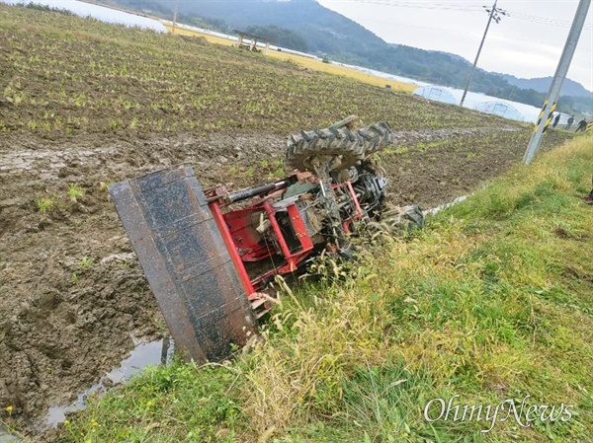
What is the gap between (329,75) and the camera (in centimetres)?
3278

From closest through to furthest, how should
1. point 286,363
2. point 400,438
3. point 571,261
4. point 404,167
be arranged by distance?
point 400,438
point 286,363
point 571,261
point 404,167

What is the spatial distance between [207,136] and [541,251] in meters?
6.84

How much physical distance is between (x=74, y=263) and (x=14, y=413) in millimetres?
1689

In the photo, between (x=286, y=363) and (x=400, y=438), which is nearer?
(x=400, y=438)

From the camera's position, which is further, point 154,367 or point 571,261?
point 571,261

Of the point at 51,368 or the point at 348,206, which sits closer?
the point at 51,368

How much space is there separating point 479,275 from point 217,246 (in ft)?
8.51

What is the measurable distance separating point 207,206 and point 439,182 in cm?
804

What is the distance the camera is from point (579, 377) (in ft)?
9.61

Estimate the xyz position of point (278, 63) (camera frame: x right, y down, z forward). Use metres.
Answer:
(-1.29, -11.18, 31.00)

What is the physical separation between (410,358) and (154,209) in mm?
2091

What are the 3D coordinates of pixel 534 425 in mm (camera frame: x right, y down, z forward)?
(1371, 1180, 2529)

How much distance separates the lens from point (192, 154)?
324 inches

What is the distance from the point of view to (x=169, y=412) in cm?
289

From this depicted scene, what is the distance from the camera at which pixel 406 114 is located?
20.9 m

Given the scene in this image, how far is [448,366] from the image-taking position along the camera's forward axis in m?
2.82

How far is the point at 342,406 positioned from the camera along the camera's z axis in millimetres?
2652

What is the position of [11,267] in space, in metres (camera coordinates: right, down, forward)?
(-2.75, 0.45, 4.23)

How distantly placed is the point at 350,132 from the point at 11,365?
11.9 ft

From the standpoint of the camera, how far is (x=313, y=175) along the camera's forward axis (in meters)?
4.85

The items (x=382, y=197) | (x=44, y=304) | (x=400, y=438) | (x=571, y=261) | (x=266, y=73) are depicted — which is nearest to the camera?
(x=400, y=438)

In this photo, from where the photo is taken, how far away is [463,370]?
2.82 metres
